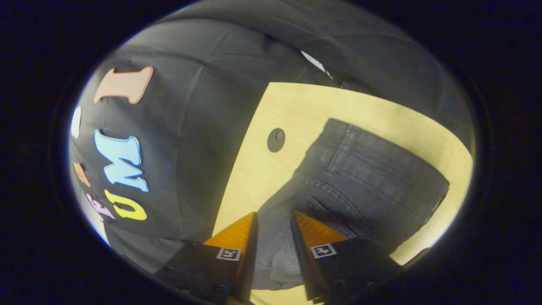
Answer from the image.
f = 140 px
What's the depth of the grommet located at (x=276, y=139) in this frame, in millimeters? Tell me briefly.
The z-distance from the camera to the grommet located at (x=276, y=139) is 318 millimeters.
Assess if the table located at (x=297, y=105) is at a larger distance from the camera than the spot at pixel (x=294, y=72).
Nope.
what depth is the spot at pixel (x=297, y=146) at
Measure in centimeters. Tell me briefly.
The distance between the lens and the spot at pixel (x=297, y=146) is 26.4 centimeters.
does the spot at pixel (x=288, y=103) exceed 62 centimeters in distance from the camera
Nope.
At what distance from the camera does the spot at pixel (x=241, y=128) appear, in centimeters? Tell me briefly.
The spot at pixel (x=241, y=128) has a depth from the camera of 61.1 centimeters.
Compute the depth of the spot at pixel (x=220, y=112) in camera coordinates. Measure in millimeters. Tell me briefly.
The distance between the lens and the spot at pixel (x=220, y=112) is 509 millimeters.
